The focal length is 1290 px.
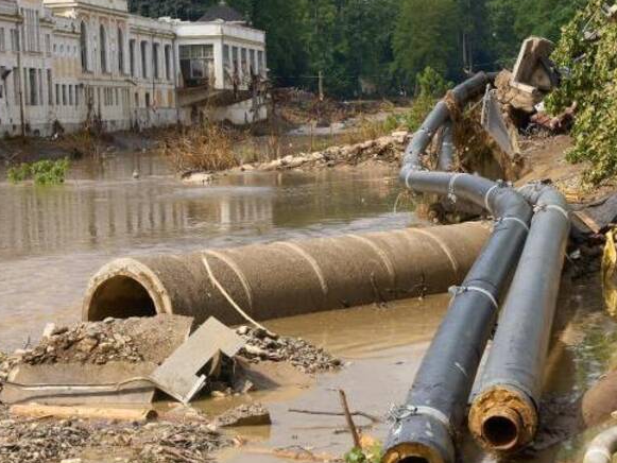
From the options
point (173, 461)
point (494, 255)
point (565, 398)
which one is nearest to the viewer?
point (173, 461)

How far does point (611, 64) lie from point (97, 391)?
13942 mm

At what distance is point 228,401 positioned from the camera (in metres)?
9.69

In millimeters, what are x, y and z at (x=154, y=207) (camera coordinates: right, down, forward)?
(-3370, -524, 28307)

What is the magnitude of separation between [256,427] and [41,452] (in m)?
1.50

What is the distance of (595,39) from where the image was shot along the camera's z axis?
2242 centimetres

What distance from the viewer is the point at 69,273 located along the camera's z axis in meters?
17.5

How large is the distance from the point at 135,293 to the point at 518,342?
528 cm

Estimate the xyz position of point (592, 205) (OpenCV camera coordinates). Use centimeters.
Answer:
(345, -32, 1557)

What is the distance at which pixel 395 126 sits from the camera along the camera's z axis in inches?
1698

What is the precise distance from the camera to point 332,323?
12913 mm

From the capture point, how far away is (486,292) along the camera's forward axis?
991 centimetres

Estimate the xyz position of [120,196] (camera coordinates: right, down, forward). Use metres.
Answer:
(-4.69, -0.86, 32.33)

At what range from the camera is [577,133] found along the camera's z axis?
841 inches

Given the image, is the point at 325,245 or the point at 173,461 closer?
the point at 173,461

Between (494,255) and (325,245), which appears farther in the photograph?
(325,245)

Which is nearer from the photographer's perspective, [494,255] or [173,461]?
[173,461]

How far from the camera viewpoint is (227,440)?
855 centimetres

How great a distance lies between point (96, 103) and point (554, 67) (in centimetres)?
5839

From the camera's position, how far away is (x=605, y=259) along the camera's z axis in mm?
14522

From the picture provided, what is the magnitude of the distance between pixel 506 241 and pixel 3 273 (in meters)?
8.42

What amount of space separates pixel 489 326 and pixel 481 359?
0.30 m

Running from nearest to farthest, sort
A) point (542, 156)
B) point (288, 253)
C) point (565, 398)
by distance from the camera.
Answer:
point (565, 398)
point (288, 253)
point (542, 156)
